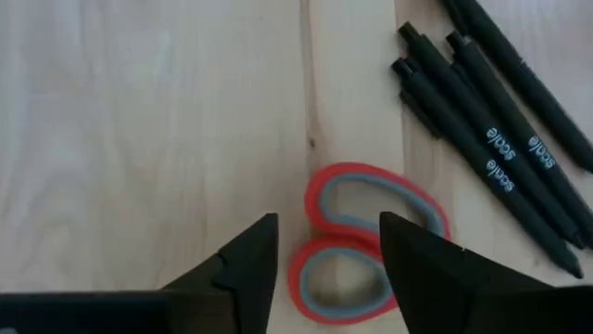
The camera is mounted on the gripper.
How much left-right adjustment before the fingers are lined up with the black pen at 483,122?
Right by 8.5 cm.
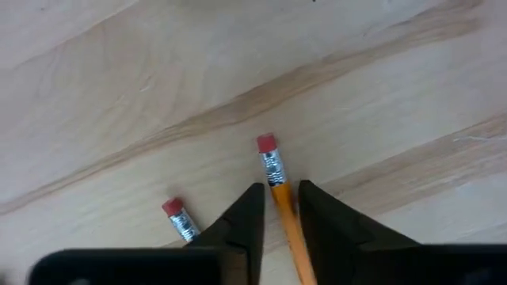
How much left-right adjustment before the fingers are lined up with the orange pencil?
Left by 0.6 cm.
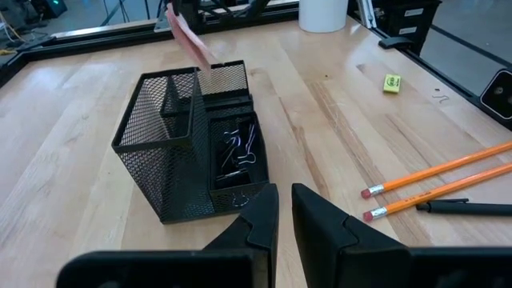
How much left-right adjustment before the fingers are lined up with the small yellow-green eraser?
Right by 18.2 cm.
